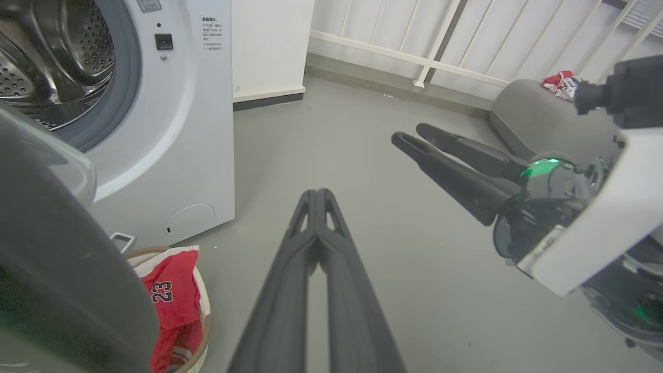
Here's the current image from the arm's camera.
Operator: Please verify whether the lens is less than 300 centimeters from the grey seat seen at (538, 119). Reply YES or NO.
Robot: YES
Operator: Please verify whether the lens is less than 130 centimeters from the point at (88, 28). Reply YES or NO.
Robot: YES
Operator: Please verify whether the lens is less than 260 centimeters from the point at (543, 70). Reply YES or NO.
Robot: YES
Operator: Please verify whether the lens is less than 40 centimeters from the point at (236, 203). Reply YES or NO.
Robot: NO
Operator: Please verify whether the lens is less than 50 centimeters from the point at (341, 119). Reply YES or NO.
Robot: NO
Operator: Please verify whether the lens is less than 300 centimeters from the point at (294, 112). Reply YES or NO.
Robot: YES
